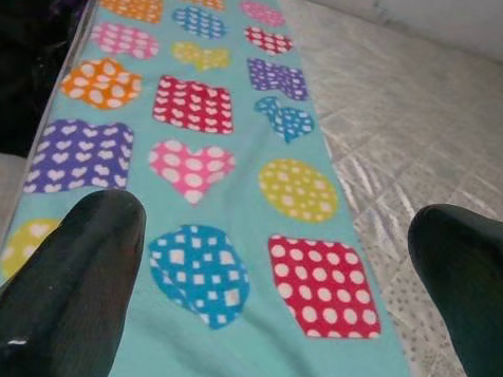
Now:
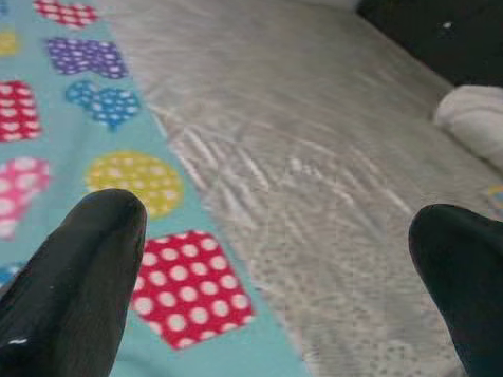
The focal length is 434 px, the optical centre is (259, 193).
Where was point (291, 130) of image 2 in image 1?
[452, 178]
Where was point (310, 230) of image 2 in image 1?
hidden
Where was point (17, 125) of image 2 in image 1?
[216, 121]
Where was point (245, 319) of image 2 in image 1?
[371, 334]
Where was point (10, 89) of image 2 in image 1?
[215, 93]
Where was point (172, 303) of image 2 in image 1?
[309, 297]
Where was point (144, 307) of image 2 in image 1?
[285, 292]
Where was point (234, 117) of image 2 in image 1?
[397, 155]
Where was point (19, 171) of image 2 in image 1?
[211, 157]
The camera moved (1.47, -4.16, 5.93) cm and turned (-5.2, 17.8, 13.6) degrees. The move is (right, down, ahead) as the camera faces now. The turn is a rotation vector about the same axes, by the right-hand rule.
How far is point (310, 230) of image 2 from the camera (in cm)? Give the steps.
Match in image 1: hidden, so can't triangulate
Estimated depth: about 68.9 cm
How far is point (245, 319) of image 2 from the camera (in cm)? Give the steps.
Match in image 1: (371, 334)
Lens distortion: small
With the camera's turn undone = (371, 334) rotated by (5.2, -17.8, -13.6) degrees = (257, 274)
Parallax in y = 274 - 319 = -45 px
Pixels from centre = 274 - 193 = 81 px
Depth = (focal length * move down - pixels from centre * move ahead) / parallax = (434 * (-4.16) - 81 * 5.93) / (-45) = (-1805.44 - 480.33) / (-45) = -2285.77 / (-45) = 50.8 cm
